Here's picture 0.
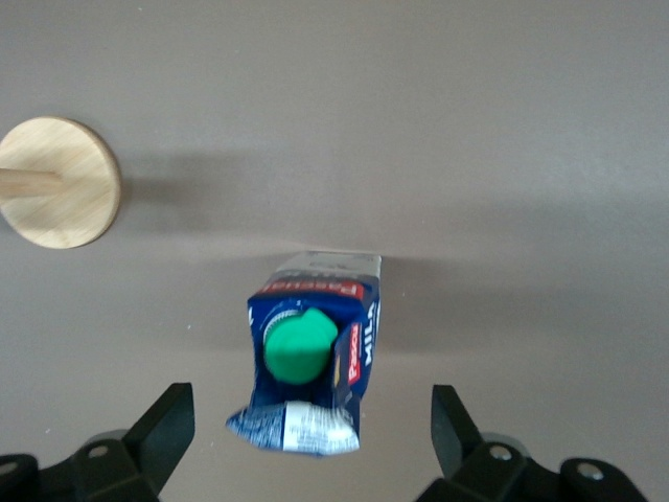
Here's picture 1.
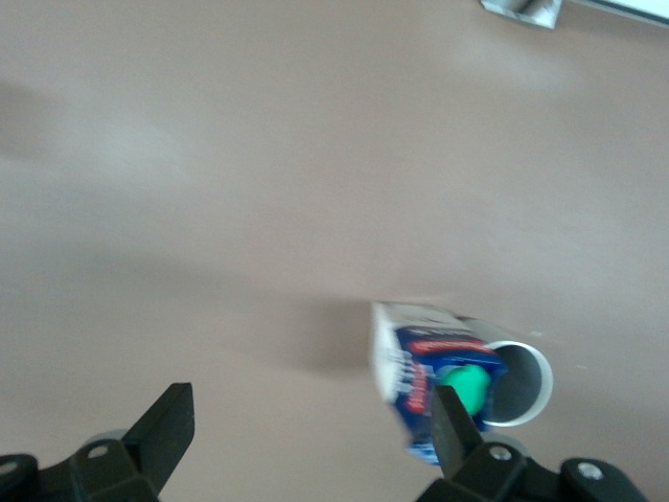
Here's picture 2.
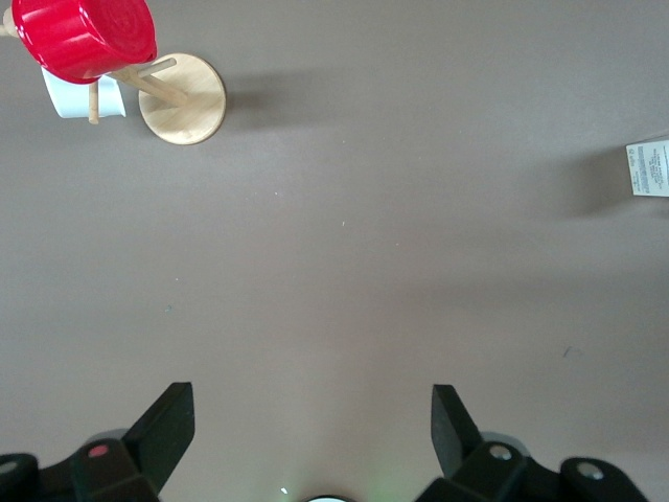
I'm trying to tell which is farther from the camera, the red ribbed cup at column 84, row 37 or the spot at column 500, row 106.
spot at column 500, row 106

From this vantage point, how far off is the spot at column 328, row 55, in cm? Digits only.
56.2

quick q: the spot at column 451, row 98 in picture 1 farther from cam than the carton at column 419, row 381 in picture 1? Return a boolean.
true

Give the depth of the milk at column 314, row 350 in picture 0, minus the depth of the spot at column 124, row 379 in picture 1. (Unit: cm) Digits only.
-27.1

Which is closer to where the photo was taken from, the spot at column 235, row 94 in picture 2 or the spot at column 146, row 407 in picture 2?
spot at column 235, row 94 in picture 2

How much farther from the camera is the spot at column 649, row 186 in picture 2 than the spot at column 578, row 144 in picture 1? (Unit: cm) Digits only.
8.2

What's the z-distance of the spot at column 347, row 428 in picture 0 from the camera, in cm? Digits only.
18.9

